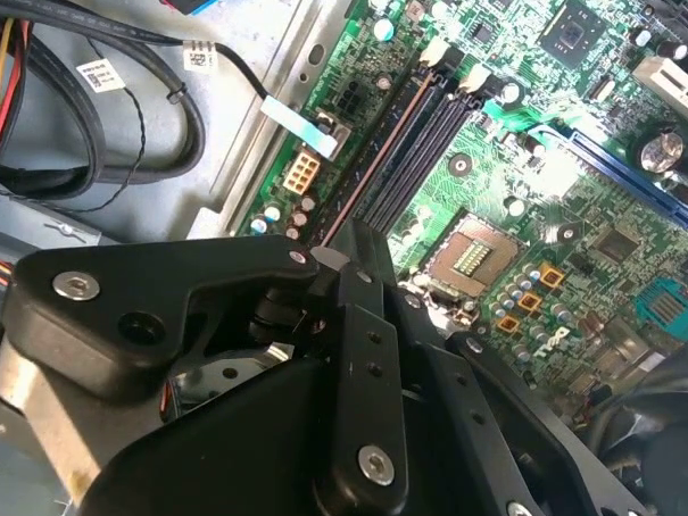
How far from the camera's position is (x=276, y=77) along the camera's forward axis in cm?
21.3

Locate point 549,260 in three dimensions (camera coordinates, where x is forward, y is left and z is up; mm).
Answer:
(252, -116, -2)

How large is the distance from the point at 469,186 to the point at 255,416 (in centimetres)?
18.6

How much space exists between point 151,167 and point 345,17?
0.117 meters

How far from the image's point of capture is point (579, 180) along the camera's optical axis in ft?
0.753

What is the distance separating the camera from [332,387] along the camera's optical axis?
7.7 centimetres

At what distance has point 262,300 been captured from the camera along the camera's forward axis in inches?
4.05

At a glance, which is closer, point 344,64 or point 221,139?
point 344,64

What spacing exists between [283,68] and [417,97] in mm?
69

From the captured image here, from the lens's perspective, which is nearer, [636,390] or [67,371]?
[67,371]

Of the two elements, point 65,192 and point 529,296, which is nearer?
point 65,192

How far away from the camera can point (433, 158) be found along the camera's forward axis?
0.704 ft

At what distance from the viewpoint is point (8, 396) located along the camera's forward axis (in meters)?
0.070

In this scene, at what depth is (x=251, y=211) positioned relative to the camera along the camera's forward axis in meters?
0.229

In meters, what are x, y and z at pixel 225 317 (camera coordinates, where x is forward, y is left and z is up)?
(0.098, 0.026, -0.013)

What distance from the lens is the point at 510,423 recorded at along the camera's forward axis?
0.320 ft

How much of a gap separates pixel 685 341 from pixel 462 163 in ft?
0.492
